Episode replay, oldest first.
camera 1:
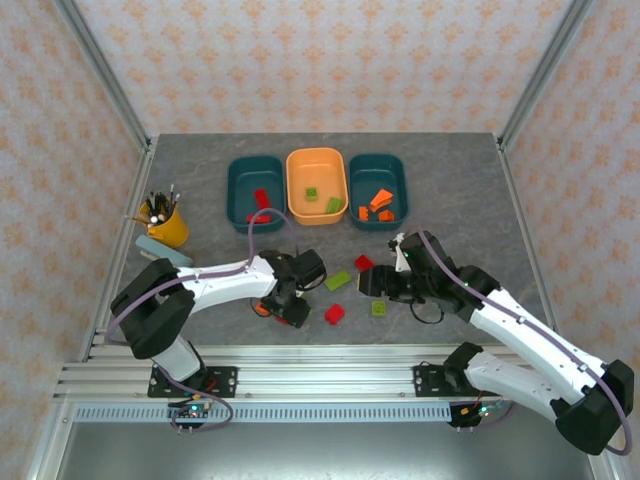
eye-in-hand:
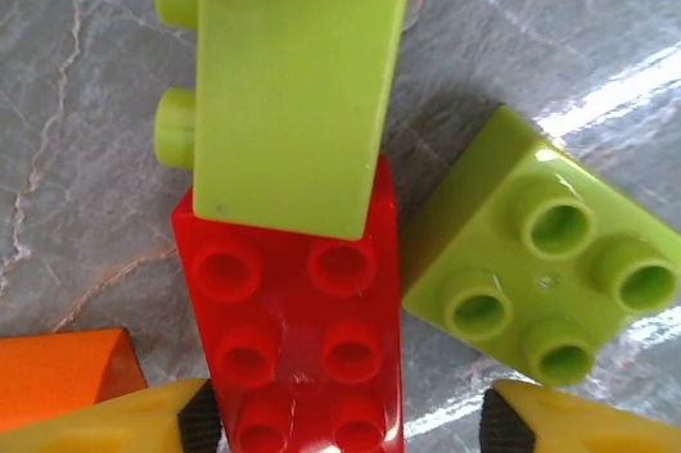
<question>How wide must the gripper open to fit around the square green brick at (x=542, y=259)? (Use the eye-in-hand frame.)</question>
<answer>3.5 cm</answer>
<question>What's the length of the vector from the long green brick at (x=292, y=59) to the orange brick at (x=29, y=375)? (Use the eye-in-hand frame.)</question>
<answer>8.6 cm</answer>
